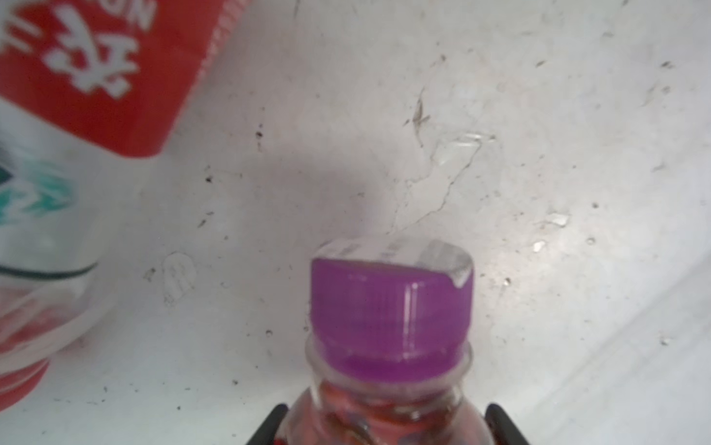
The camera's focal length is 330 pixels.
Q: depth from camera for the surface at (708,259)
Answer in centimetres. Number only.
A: 9.3
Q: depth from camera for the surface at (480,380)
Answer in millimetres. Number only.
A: 111
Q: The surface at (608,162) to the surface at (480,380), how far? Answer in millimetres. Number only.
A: 79
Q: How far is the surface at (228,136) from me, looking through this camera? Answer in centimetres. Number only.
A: 10.6
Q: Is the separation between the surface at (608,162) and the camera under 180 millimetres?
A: Yep.
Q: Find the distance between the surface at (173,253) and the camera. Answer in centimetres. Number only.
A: 11.6
